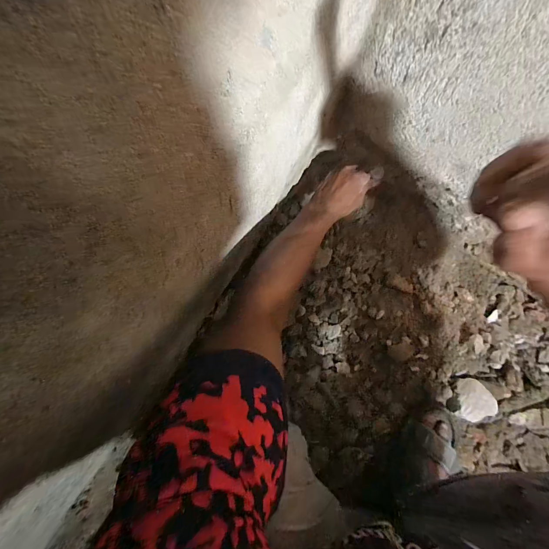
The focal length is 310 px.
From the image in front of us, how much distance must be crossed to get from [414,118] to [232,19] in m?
0.37

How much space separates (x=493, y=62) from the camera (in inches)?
11.78

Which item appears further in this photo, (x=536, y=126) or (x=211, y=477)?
(x=536, y=126)

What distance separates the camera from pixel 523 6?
0.821 ft

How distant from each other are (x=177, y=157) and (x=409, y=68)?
340 millimetres

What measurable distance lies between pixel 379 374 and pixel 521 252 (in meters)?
0.47

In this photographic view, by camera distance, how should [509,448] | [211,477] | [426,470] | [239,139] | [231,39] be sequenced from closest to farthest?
1. [231,39]
2. [211,477]
3. [239,139]
4. [426,470]
5. [509,448]

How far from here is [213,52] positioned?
0.402ft

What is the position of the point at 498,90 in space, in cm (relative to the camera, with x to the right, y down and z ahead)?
(23.2, -19.1, 31.8)

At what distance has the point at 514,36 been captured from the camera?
27.1 centimetres

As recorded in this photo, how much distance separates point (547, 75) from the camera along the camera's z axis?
283 millimetres

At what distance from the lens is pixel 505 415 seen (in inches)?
24.27

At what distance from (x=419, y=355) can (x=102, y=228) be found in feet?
2.08

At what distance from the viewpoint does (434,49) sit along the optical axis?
319 mm

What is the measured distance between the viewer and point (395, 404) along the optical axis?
606 millimetres

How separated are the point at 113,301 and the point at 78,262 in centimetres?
5.6

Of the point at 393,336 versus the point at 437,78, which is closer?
the point at 437,78

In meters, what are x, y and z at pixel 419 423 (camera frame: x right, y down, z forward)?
(0.279, 0.288, 0.591)

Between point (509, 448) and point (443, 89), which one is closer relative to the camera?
point (443, 89)

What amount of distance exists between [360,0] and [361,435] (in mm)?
648

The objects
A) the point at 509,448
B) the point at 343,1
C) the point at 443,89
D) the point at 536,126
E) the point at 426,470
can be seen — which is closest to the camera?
the point at 343,1

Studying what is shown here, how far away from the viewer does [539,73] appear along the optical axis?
28.5cm

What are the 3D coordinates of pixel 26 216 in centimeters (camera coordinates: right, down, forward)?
(-6.9, -1.6, 8.5)
